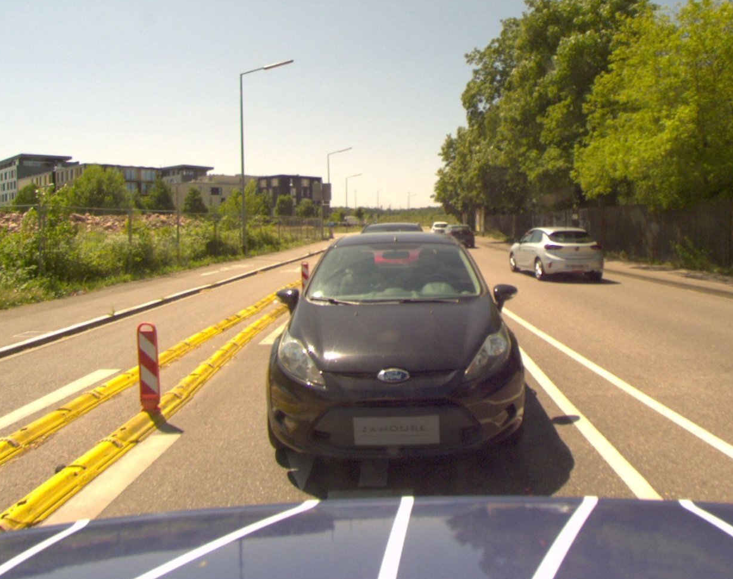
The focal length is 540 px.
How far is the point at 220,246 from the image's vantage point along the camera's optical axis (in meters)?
22.8

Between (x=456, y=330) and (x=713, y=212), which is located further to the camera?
(x=713, y=212)

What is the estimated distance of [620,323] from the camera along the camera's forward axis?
873 centimetres

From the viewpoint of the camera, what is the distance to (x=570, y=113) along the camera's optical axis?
2025cm

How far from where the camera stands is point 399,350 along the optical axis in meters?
3.37

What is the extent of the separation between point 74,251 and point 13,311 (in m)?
2.42

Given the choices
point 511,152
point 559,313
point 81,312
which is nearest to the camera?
point 559,313

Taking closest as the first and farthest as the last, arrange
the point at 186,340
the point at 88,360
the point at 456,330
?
the point at 456,330, the point at 88,360, the point at 186,340

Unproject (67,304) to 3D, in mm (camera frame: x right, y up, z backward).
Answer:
(-6113, -256, -11882)

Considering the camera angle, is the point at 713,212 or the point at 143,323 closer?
the point at 143,323

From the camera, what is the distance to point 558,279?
12749 mm

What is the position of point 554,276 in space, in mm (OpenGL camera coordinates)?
(4677, 336, -13061)

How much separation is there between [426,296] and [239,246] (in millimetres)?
21990

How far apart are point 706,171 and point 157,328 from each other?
1337 cm

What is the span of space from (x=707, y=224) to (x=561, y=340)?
35.9 ft

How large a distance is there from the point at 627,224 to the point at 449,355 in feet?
63.4

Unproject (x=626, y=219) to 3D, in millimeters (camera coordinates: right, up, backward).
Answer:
(10149, 2696, -20100)

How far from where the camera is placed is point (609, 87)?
59.0 ft

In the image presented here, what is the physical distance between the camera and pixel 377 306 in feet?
18.0

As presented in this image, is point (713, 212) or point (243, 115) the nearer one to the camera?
point (713, 212)

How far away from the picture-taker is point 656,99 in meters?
13.3

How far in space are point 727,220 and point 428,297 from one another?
13.3m

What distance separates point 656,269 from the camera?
16623 millimetres
